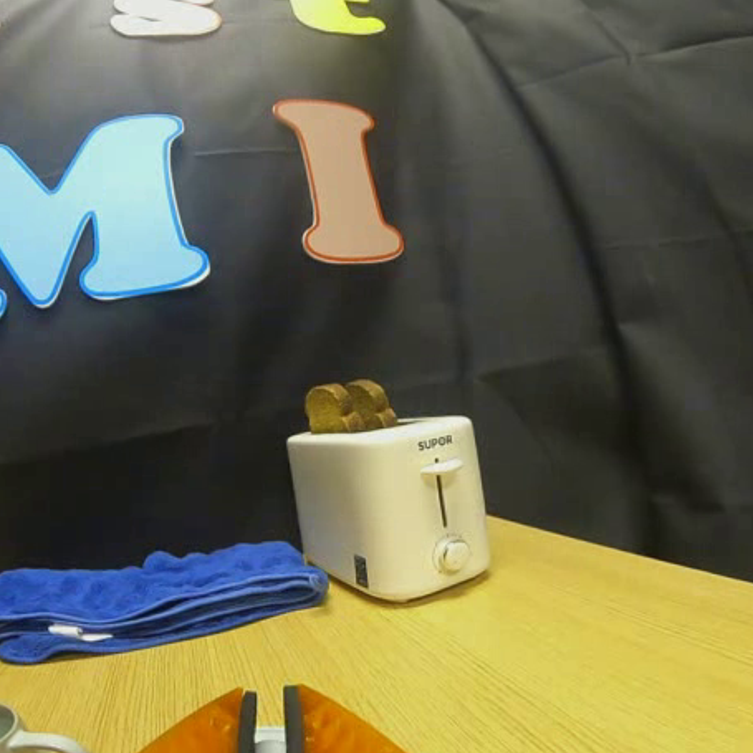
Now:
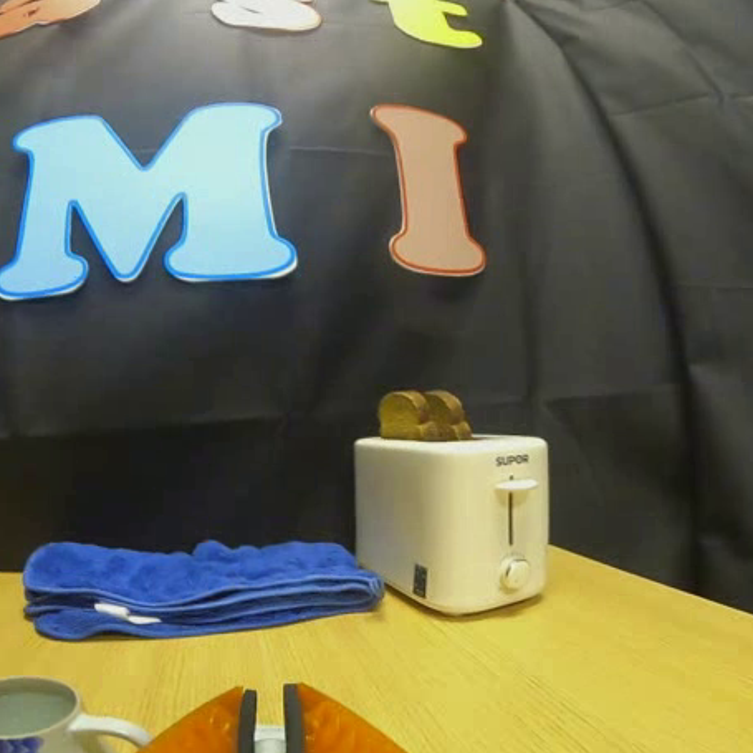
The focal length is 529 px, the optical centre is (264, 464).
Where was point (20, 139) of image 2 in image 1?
out of view
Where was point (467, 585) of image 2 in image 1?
[406, 571]
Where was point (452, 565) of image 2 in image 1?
[388, 552]
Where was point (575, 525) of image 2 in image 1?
[524, 497]
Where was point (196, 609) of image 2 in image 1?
[145, 622]
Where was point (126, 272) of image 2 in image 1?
[43, 297]
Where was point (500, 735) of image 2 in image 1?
[441, 722]
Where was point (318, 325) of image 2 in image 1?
[238, 327]
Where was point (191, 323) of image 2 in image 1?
[112, 340]
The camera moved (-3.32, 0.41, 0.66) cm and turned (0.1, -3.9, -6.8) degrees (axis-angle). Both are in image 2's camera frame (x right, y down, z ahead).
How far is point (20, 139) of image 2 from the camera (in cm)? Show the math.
In image 1: out of view, so can't triangulate
Depth: about 55.0 cm
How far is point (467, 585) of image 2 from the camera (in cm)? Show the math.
In image 1: (406, 571)
Lens distortion: too large to triangulate
Depth: about 40.0 cm
